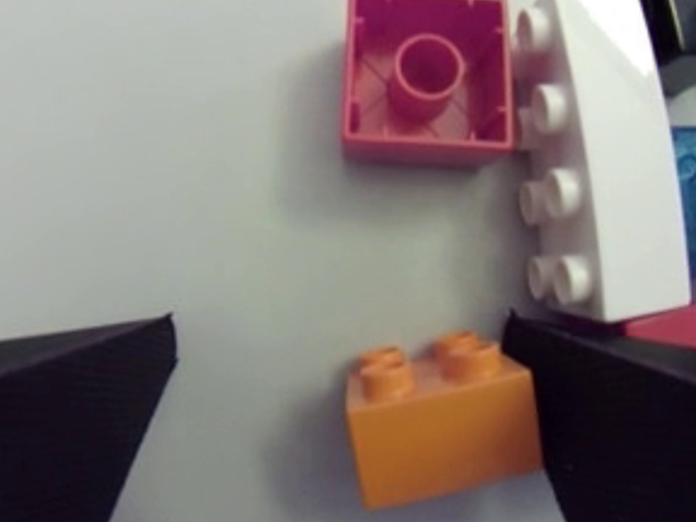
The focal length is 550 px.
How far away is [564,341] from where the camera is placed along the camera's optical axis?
89 millimetres

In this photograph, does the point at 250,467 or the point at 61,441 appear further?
the point at 250,467

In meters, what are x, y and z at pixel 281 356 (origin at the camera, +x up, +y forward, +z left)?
(-0.021, 0.119, 0.014)

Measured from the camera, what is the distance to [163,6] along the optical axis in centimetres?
11.8

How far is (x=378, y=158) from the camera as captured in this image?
0.365ft

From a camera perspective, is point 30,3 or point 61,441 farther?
point 30,3

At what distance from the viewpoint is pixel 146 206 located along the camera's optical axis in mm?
119

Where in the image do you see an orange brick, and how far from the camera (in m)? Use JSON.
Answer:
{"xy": [448, 416], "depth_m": 0.088}

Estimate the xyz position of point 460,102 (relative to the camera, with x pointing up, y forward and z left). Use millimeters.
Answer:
(33, 110, -24)

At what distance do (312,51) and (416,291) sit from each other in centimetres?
5.8

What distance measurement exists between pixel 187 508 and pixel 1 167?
0.10 metres

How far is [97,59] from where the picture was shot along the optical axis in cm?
11.8

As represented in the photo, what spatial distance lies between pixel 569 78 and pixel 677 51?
26 millimetres

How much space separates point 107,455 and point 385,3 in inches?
3.84

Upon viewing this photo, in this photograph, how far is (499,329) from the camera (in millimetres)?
118

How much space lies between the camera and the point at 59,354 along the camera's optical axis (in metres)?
0.07

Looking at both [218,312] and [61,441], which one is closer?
[61,441]

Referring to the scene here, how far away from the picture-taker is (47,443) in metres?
0.07
